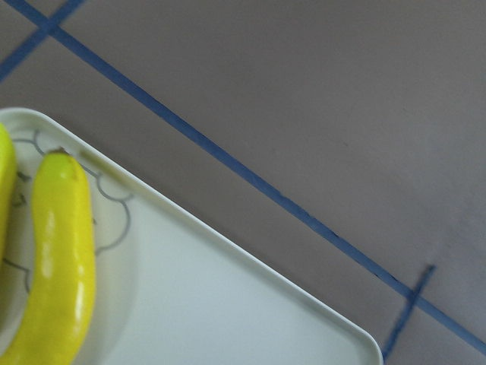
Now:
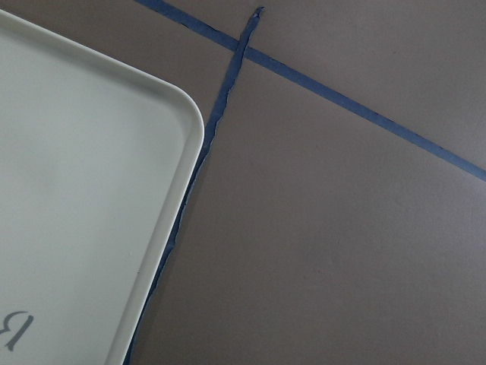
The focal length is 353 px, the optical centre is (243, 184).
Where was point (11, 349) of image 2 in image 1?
out of view
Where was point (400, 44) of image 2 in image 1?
out of view
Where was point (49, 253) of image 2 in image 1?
out of view
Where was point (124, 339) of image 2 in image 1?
out of view
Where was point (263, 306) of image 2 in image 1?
out of view
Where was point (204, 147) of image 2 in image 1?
out of view
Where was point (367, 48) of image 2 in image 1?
out of view
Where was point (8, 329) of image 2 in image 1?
out of view
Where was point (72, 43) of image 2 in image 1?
[300, 287]
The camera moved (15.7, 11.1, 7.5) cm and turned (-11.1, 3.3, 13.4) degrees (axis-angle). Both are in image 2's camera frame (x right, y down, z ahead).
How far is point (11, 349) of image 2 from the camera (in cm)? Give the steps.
Same point in image 1: out of view, so can't triangulate
Depth ≈ 23.5 cm
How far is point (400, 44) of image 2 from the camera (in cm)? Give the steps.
Same point in image 1: out of view, so can't triangulate
Depth ≈ 32.9 cm
